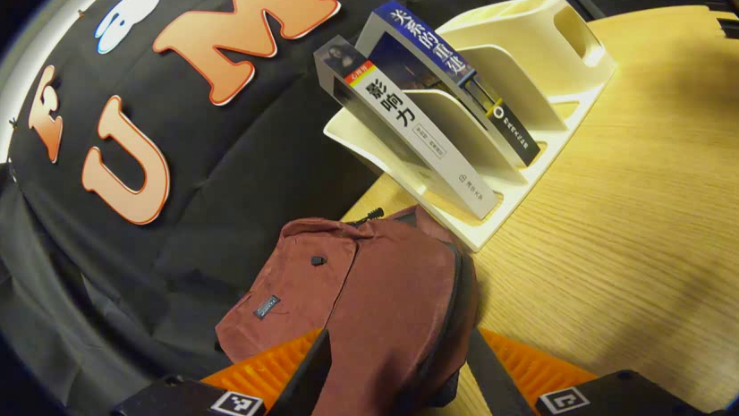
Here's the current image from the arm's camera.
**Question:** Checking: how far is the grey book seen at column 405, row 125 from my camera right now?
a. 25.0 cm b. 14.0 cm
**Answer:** a.

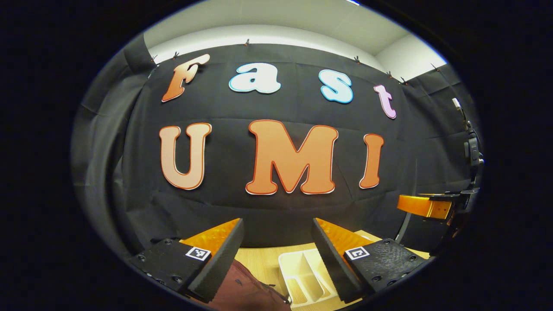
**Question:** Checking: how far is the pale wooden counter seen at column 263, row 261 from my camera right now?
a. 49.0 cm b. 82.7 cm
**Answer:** a.

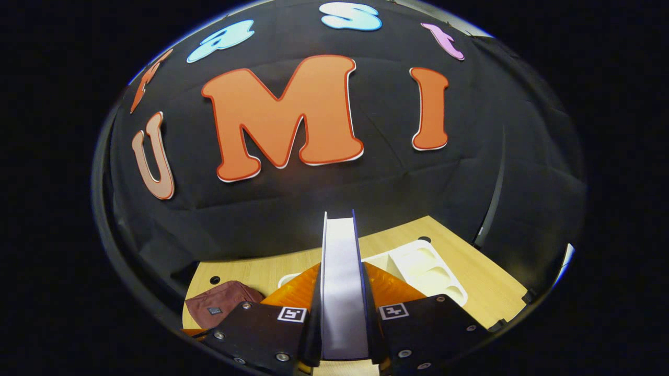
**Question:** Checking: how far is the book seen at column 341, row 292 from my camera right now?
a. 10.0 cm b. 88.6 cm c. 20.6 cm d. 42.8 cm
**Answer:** a.

